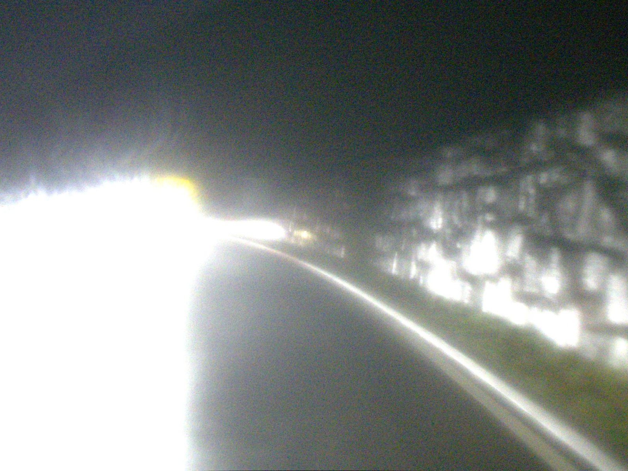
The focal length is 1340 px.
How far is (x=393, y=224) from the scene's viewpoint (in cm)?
3168

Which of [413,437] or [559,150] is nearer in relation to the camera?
[413,437]

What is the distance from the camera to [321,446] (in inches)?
342

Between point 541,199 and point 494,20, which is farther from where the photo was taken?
point 494,20

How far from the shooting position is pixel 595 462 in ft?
26.9

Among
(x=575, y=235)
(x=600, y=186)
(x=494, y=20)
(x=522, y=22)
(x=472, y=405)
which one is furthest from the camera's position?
(x=494, y=20)

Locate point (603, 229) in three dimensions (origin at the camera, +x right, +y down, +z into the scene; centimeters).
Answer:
(269, -6, 1249)

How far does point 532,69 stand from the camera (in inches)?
1363

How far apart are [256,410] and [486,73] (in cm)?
3275

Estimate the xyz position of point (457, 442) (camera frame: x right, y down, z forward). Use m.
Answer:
(0.99, 1.42, 9.29)

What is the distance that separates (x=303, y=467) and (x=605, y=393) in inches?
126

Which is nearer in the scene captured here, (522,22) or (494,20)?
(522,22)

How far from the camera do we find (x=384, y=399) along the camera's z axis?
1096 cm

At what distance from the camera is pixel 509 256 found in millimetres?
17213

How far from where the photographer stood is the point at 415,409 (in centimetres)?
1040

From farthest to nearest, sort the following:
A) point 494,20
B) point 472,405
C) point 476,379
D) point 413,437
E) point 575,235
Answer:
point 494,20
point 575,235
point 476,379
point 472,405
point 413,437

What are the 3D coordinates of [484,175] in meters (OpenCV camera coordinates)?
(2.64, -0.93, 20.84)

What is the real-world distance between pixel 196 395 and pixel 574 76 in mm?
20228

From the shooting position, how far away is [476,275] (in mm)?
19800

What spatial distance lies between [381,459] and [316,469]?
0.42 metres

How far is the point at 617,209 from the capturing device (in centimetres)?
1204

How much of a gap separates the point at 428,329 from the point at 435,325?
356 millimetres

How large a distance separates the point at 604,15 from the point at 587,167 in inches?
574
